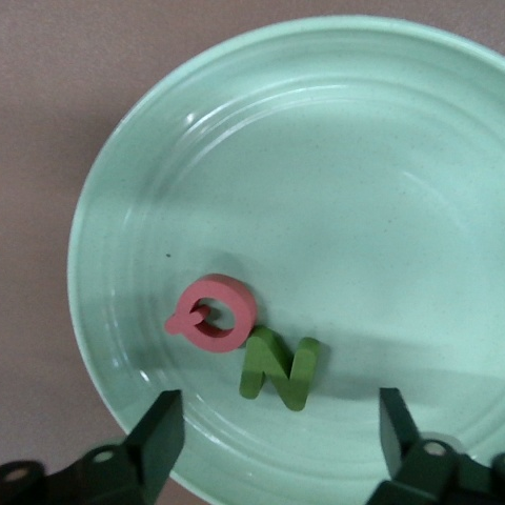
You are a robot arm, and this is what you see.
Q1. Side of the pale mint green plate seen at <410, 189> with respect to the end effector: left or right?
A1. Looks like right.

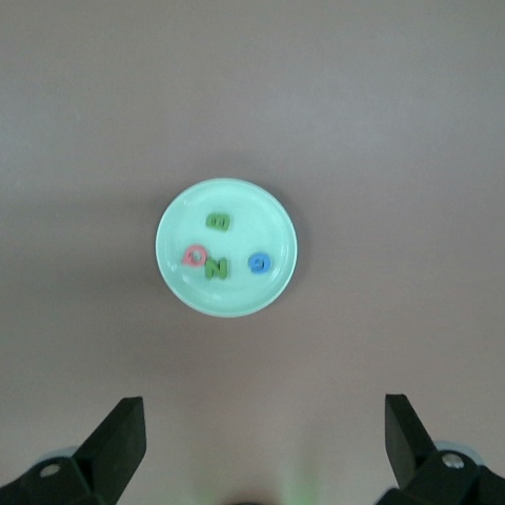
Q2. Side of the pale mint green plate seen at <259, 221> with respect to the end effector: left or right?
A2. Looks like left.

